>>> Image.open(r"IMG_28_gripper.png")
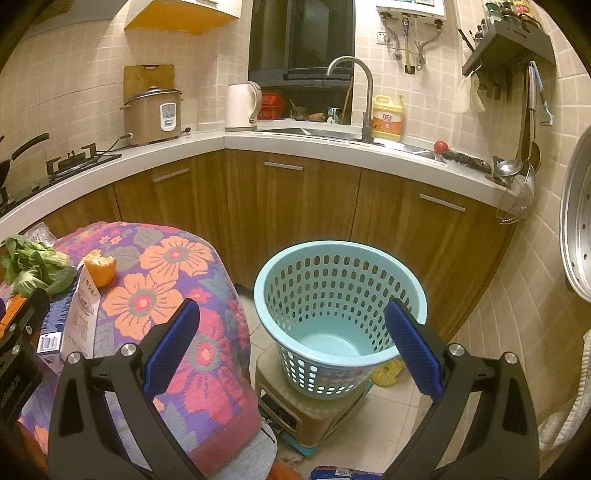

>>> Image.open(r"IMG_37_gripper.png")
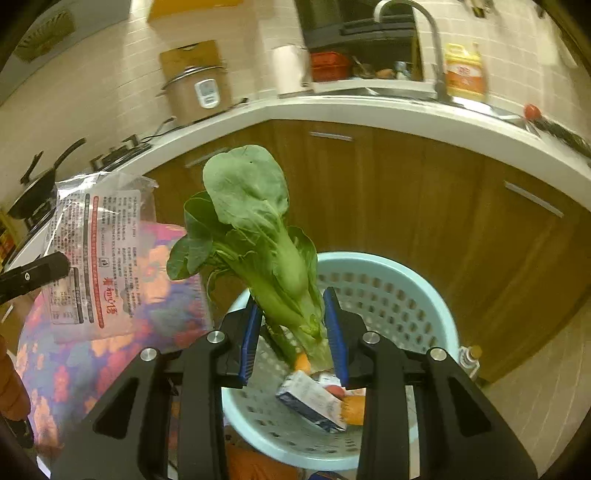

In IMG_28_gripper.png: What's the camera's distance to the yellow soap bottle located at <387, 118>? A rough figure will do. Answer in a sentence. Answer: Relative to the camera, the yellow soap bottle located at <387, 118> sits at a depth of 88 cm.
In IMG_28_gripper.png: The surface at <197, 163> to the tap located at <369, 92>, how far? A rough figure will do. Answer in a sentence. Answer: The actual distance between the surface at <197, 163> and the tap located at <369, 92> is close to 76 cm.
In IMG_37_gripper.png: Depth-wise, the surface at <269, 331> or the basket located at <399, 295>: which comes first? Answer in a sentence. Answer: Out of the surface at <269, 331> and the basket located at <399, 295>, closest to the camera is the surface at <269, 331>.
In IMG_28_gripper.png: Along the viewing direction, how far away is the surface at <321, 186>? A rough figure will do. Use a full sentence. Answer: The camera's distance to the surface at <321, 186> comes out to 68 cm.
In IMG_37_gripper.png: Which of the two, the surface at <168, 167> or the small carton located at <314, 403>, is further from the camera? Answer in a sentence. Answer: Measured from the camera, the farther of the surface at <168, 167> and the small carton located at <314, 403> is the surface at <168, 167>.
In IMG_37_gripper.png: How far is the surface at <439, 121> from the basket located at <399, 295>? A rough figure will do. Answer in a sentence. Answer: The distance separating the surface at <439, 121> and the basket located at <399, 295> is roughly 31 cm.
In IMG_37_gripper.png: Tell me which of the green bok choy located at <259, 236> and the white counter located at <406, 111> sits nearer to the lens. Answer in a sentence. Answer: Checking the green bok choy located at <259, 236> against the white counter located at <406, 111>, the one with less depth is the green bok choy.
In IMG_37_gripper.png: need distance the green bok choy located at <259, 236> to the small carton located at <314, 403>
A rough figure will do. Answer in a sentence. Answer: The actual distance between the green bok choy located at <259, 236> and the small carton located at <314, 403> is close to 33 cm.
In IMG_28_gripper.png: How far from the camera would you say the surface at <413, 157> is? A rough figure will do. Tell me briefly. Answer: The surface at <413, 157> sits 54 cm from the camera.
